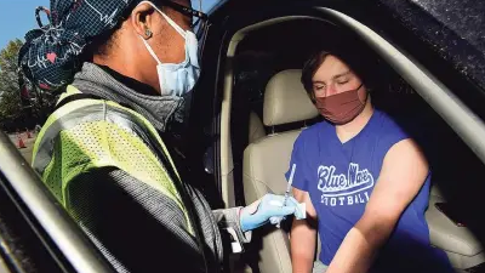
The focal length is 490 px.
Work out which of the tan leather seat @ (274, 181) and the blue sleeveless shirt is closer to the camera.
The blue sleeveless shirt.
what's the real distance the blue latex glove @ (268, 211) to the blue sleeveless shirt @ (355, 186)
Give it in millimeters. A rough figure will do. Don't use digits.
One hundred ninety-four millimetres.
